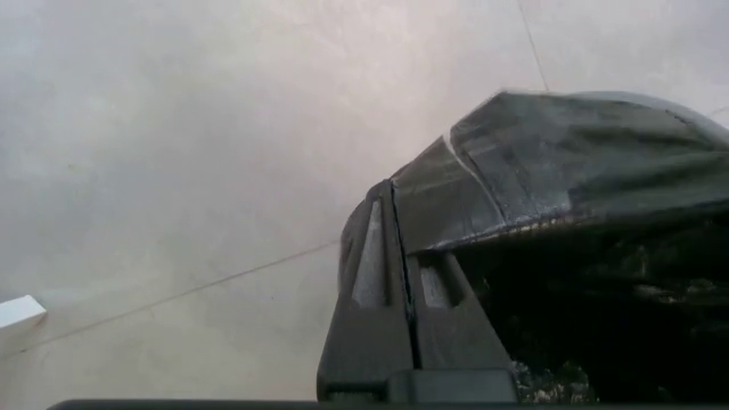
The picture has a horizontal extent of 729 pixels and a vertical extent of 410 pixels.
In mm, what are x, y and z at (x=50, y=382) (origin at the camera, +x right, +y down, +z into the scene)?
(-346, 197, 411)

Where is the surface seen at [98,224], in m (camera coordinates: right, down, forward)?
(-0.296, 0.022, 0.415)

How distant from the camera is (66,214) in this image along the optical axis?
16.23 inches

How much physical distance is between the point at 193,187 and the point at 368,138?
0.212m

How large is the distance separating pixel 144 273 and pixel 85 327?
3.40 inches

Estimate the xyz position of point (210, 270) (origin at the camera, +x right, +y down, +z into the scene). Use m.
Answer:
(-0.173, 0.074, 0.424)

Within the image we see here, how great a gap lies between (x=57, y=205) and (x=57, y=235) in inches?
1.30

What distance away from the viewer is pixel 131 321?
41.5 cm

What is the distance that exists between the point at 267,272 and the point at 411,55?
0.322m

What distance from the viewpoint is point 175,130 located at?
425 millimetres

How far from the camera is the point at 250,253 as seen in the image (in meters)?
0.429

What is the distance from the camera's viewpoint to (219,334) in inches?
16.62

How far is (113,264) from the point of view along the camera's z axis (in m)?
0.416

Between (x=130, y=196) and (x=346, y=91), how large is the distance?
27.7cm

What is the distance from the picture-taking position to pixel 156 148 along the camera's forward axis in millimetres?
422

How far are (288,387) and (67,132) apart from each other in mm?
381

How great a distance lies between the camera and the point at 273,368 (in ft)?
1.395

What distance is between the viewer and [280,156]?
43.8cm
